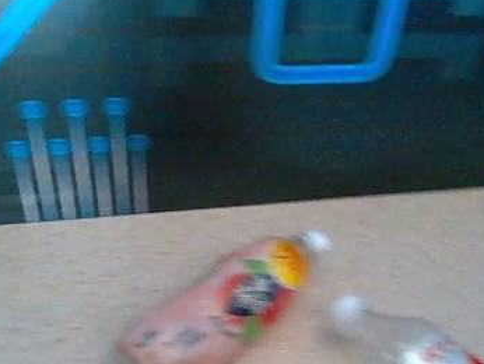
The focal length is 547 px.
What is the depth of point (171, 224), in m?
0.566
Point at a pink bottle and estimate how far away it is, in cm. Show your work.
Location: (206, 321)
Opposite edges: (206, 275), (257, 342)
Apparent size = sqrt((257 - 206)^2 + (342 - 275)^2) = 84 px
Physical size ≈ 6.7 cm
Depth = focal length * physical size / apparent size = 547 * 6.7 / 84 = 43.6 cm
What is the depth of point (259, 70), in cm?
50.4
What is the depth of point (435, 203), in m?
0.625
